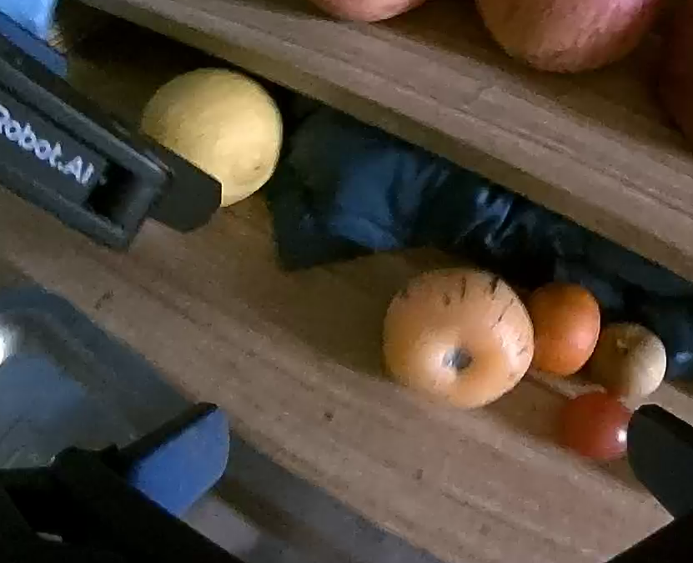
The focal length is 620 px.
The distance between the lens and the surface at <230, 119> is 23.1 cm.
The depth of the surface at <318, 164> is 23.7 cm.
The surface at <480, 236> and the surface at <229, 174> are 9.8 cm apart.
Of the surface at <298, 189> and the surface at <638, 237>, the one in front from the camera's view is the surface at <638, 237>.
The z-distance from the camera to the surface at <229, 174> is 23.7 cm.
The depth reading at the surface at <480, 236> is 21.8 cm.
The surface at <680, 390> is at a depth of 21.3 cm.
